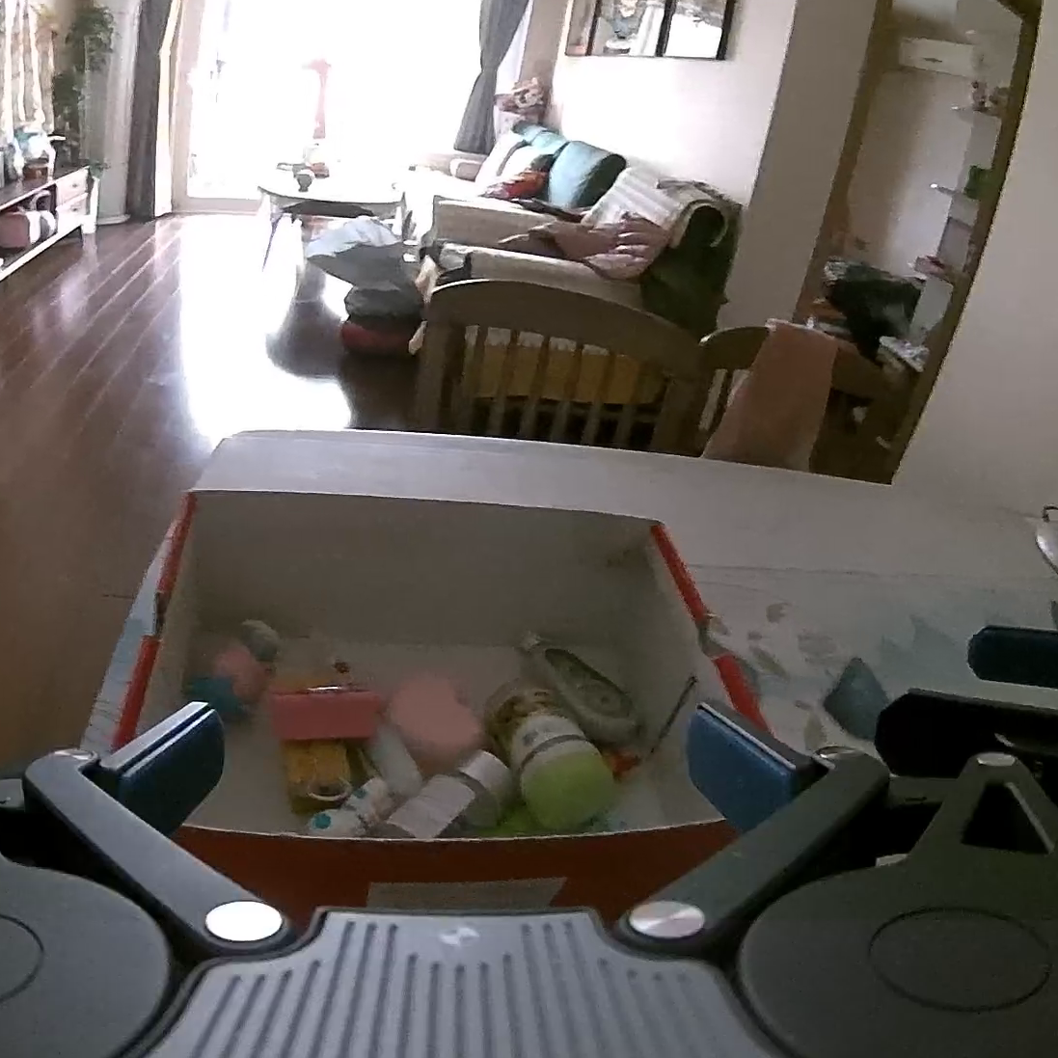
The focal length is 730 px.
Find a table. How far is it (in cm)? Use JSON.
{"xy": [849, 511], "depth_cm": 72.5}
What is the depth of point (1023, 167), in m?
0.942
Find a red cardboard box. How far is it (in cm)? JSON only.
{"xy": [464, 845], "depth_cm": 24.1}
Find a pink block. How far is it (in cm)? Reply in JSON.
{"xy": [325, 714], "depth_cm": 34.9}
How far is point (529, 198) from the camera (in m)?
3.199
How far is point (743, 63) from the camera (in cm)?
192.3
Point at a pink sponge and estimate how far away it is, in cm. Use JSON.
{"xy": [429, 723], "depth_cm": 38.8}
